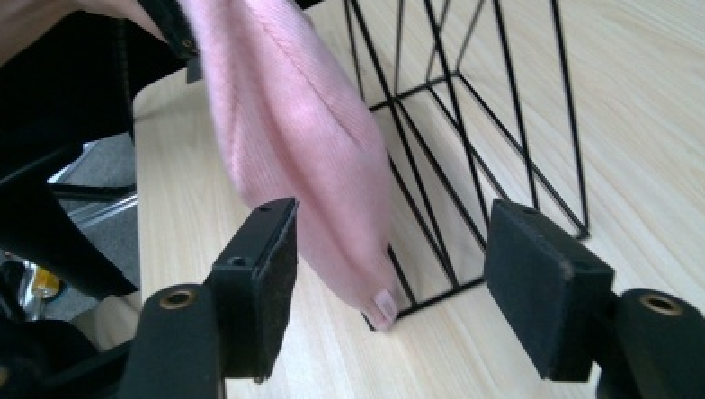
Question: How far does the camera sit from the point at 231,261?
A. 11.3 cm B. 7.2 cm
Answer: B

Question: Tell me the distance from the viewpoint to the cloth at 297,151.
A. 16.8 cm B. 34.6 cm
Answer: A

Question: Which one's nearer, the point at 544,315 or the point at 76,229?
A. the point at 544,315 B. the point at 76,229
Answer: A

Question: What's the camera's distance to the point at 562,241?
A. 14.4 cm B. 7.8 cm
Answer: B

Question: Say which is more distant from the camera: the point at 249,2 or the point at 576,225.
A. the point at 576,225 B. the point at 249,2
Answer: A

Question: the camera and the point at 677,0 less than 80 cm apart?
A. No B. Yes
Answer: B

